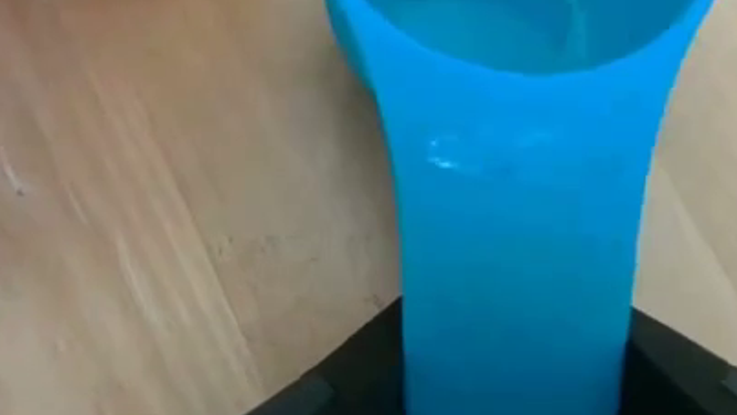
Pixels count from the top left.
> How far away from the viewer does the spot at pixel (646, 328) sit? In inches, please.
Around 3.3 inches.
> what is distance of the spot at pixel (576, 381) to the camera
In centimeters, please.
Around 7.9 centimeters.
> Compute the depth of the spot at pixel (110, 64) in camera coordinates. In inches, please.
Around 5.1 inches.
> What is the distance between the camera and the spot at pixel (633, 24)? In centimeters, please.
Around 10.2 centimeters.
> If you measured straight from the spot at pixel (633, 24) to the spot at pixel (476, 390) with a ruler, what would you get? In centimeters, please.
Around 7.0 centimeters.
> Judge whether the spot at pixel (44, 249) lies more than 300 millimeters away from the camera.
Nope.
